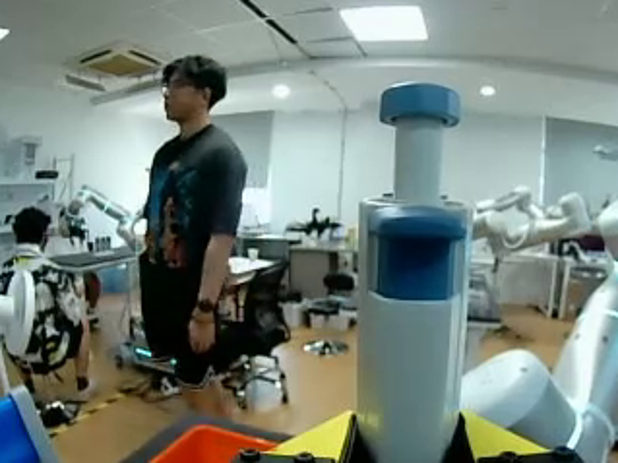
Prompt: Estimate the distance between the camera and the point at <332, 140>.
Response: Measured from the camera, the point at <332, 140> is 536 centimeters away.

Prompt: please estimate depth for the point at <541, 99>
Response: The distance between the lens and the point at <541, 99> is 376 centimeters.

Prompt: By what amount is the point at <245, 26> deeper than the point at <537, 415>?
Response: How much farther the point at <245, 26> is than the point at <537, 415> from the camera: 276 centimeters.

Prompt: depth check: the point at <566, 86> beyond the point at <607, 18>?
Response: Yes

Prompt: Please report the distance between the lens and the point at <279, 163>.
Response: Measured from the camera, the point at <279, 163> is 565 centimeters away.

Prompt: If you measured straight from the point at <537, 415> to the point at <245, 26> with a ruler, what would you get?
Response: The Euclidean distance from the point at <537, 415> to the point at <245, 26> measures 339 centimeters.

